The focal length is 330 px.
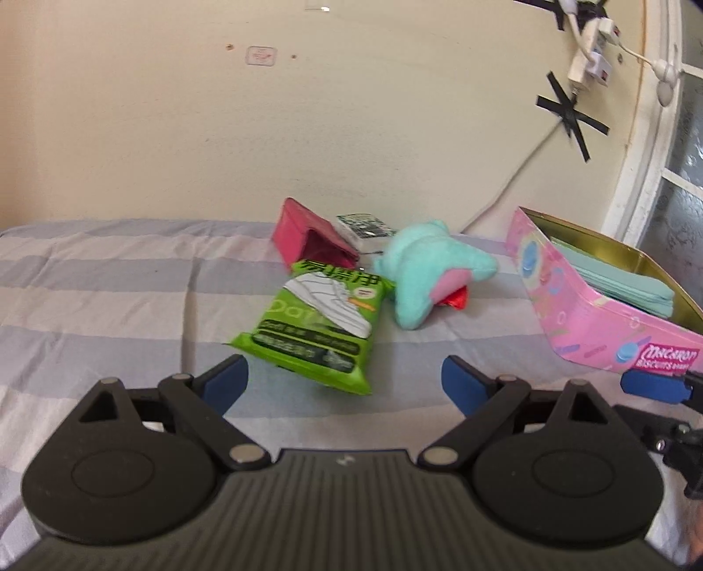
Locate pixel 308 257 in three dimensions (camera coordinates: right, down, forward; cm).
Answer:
(-3.1, -2.2, 29.4)

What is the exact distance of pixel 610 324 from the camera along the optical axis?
21.1 cm

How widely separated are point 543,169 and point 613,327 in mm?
359

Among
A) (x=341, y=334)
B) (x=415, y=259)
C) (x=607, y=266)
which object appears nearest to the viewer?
(x=341, y=334)

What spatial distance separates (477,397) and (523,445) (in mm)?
46

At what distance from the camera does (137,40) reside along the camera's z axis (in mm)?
245

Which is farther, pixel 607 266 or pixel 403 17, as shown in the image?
pixel 607 266

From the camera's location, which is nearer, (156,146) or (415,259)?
(415,259)

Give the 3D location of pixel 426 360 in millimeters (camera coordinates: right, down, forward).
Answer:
(59, 56, 225)

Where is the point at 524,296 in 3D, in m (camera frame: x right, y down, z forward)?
(0.206, 0.016, 0.332)

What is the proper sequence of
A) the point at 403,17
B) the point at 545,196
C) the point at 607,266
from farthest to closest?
1. the point at 545,196
2. the point at 607,266
3. the point at 403,17

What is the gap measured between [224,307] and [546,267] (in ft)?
1.040

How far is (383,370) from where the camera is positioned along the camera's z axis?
0.695 ft

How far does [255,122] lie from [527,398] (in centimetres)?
38.0

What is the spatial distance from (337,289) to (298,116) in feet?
0.769

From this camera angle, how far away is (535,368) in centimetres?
22.9

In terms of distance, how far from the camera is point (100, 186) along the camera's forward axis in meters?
0.330

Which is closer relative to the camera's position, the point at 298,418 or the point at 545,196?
the point at 298,418

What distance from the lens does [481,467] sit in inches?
2.14

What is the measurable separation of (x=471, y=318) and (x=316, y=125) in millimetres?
280

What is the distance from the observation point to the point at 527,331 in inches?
10.77

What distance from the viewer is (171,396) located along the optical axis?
0.078 meters

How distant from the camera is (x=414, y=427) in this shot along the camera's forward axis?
6.90 inches
